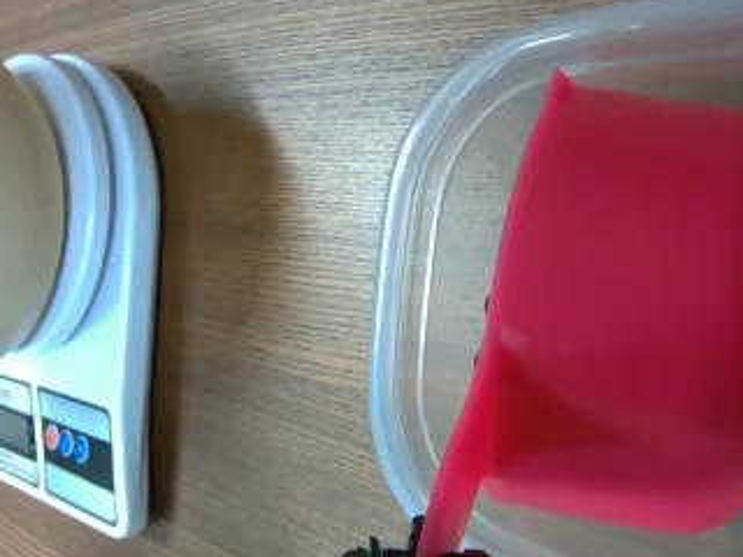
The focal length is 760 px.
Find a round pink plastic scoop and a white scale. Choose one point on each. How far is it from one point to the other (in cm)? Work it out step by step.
Round pink plastic scoop: pixel (630, 393), depth ≈ 12.4 cm
White scale: pixel (59, 393), depth ≈ 35.7 cm
Difference in the image plane ≈ 20.8 cm
Depth difference = 35.7 - 12.4 = 23.3 cm
Total distance = √(difference in the image plane² + depth difference²) = √(20.8² + 23.3²) = 31.2 cm
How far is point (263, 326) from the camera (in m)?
0.304
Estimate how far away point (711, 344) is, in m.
0.123
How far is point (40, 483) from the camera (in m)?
0.381
